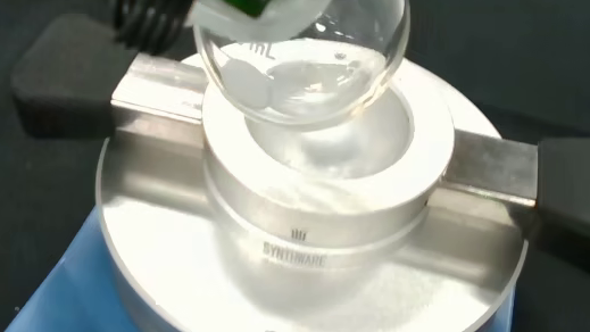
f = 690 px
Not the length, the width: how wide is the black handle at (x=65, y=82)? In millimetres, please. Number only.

29

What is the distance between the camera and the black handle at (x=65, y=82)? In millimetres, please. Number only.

211

